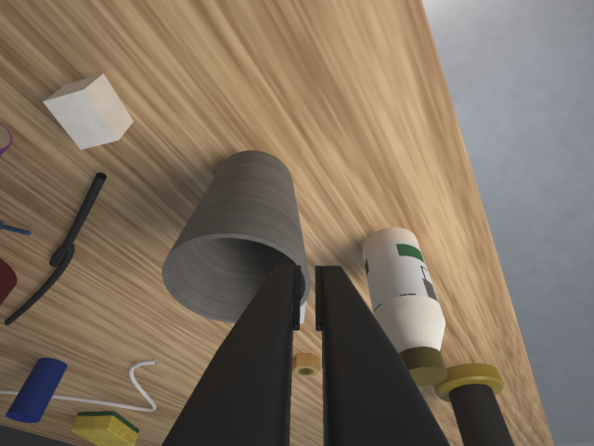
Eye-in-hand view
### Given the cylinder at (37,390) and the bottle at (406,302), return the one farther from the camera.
The cylinder.

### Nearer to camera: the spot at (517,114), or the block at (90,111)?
The block at (90,111).

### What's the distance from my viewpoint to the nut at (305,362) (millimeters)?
425 millimeters.

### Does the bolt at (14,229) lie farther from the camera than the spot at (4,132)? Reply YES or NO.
YES.

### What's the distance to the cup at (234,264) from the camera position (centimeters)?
23.2 centimeters.

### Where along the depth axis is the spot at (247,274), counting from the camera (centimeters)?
22.9 centimeters.

